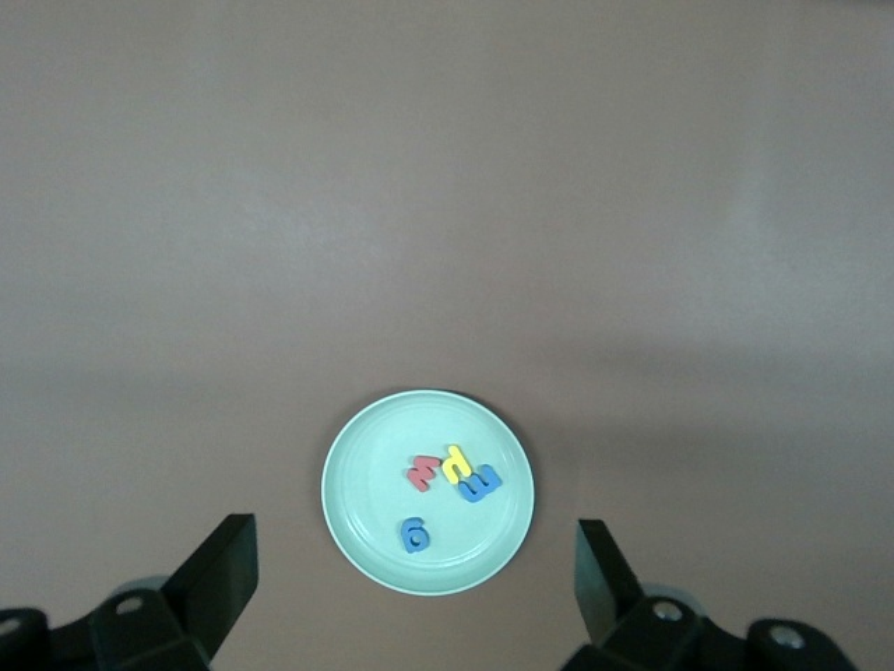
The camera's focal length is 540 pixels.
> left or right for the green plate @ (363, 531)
left
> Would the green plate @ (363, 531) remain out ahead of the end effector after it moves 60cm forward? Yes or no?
no
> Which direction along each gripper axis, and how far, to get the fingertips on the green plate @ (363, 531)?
left 7.6cm; down 15.7cm; forward 35.5cm
